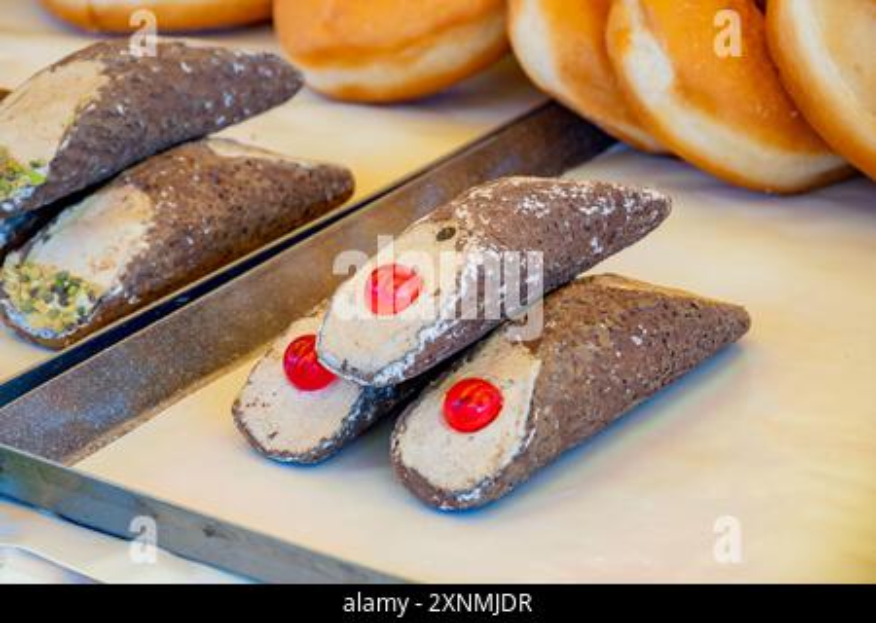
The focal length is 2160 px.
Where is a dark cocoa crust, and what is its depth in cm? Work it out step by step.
Location: (598, 368)
Opposite edges: (419, 497), (703, 298)
Span in pixels = sqrt((703 - 419)^2 + (497 - 298)^2) = 347 px
Actual span: about 11.8 cm
Depth = focal length * actual span / span in pixels = 2160 * 11.8 / 347 = 73.5 cm
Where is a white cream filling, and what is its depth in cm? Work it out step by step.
Location: (405, 326)
Opposite edges: (337, 368), (460, 230)
Span in pixels = sqrt((460 - 337)^2 + (368 - 230)^2) = 185 px
Actual span: about 6.0 cm
Depth = focal length * actual span / span in pixels = 2160 * 6.0 / 185 = 70.1 cm
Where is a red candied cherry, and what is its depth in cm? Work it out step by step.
Location: (472, 405)
Opposite edges: (444, 417), (501, 392)
Span in pixels = sqrt((501 - 444)^2 + (417 - 392)^2) = 62 px
Actual span: about 2.0 cm
Depth = focal length * actual span / span in pixels = 2160 * 2.0 / 62 = 69.7 cm
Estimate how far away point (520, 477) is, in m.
0.701
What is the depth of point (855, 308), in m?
0.832
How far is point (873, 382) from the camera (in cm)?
77.3
